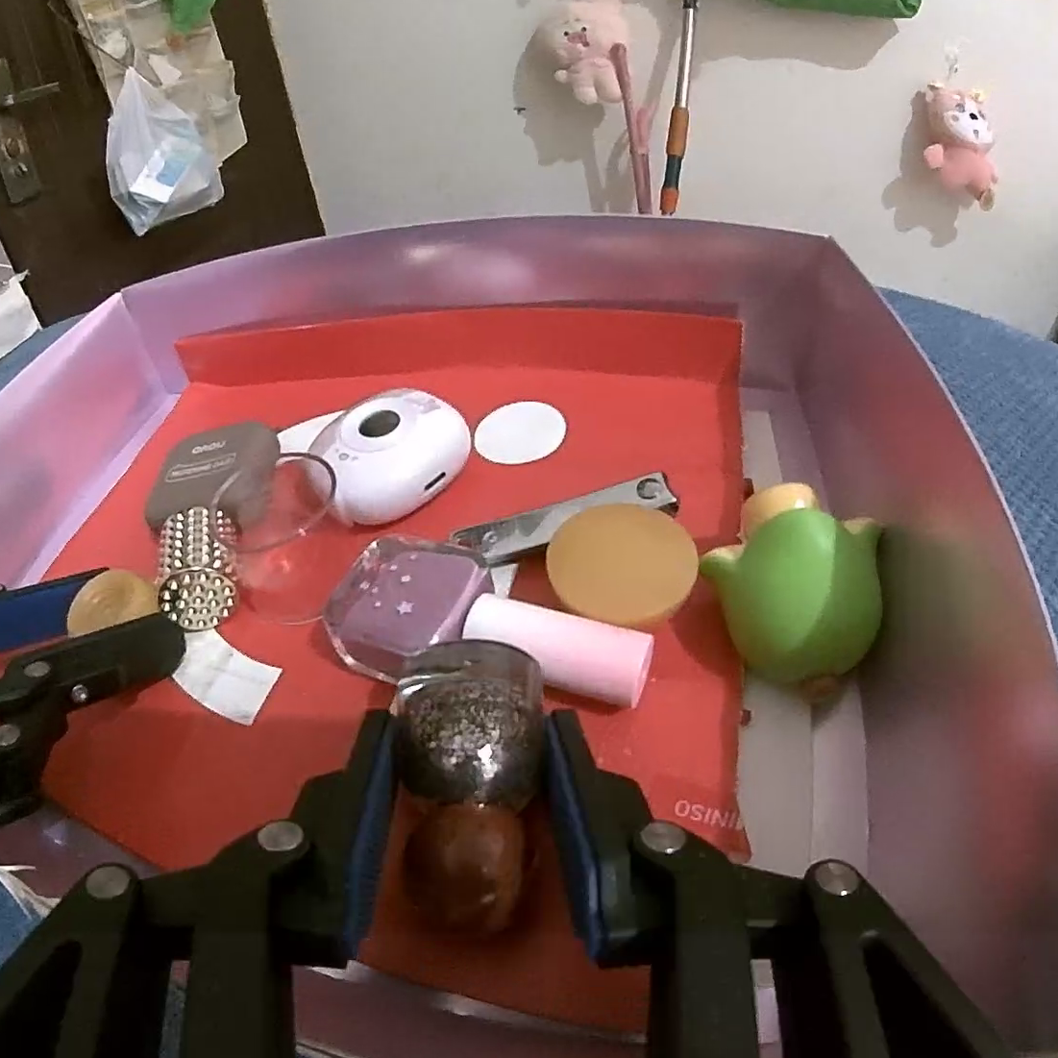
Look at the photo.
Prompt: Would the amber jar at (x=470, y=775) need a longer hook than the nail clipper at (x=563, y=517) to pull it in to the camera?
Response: no

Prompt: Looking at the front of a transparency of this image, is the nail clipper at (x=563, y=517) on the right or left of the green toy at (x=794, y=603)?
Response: left

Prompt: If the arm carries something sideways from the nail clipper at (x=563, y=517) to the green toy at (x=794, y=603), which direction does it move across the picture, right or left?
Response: right

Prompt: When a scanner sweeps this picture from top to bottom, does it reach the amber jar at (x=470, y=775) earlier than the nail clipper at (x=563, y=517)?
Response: no

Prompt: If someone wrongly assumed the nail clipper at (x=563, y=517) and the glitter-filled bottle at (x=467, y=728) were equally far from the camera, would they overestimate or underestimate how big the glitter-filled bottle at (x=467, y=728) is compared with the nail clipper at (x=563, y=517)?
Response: overestimate

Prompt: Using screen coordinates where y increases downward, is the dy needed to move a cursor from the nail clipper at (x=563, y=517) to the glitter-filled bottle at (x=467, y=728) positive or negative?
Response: positive

